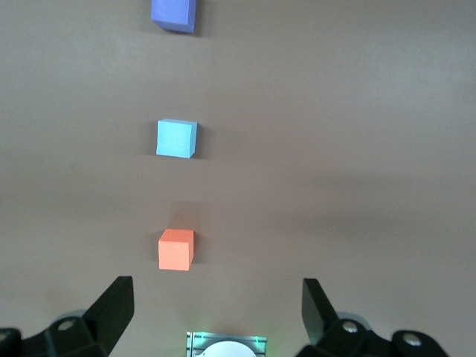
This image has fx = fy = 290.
Where do I need to move, side to side and up and down, to be pointing at the blue block at pixel <174, 15>? Report lengths in metres. Number only. Count right and up as positive. Answer: [-0.090, 0.286]
Estimate the distance between the fingertips and the sky-blue block at pixel <175, 134>. Report lengths in metres. Number only. Answer: 0.383
How much do the fingers need to go left or right to get in line with the orange block at pixel <175, 242>? Report lengths in metres. Number only. Count right as positive. Answer: -0.112
find the forward offset of the blue block at pixel <174, 15> from the fingertips along the gripper's axis
Report lengths in metres. Number only. Answer: 0.327
